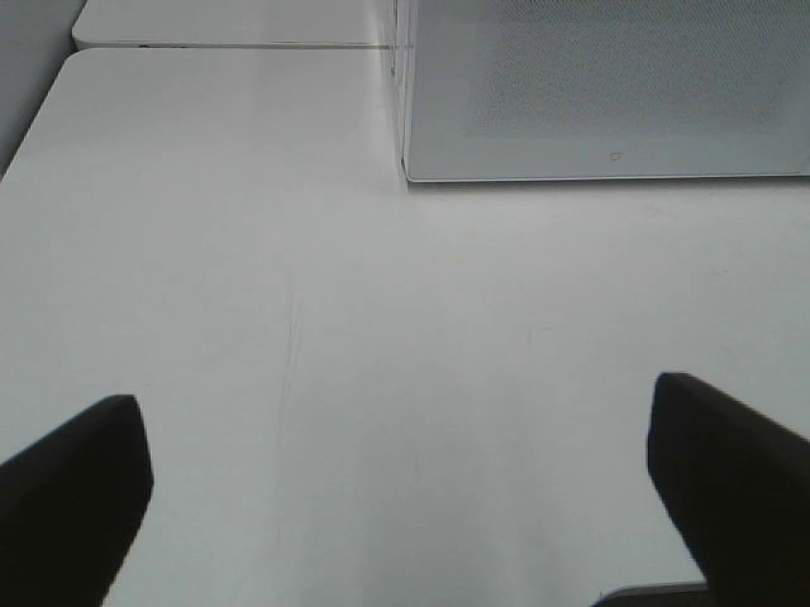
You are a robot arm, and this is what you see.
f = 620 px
- fingertips → the microwave at column 515, row 89 (cm): 39.5
